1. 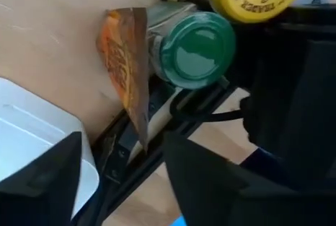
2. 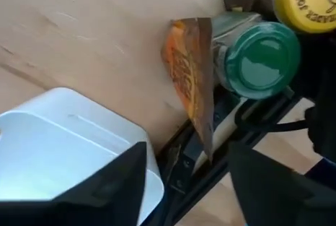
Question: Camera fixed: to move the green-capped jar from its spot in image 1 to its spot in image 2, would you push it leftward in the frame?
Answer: no

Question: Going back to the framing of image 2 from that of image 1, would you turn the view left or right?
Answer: left

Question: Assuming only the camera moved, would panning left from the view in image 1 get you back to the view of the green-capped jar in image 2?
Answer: yes

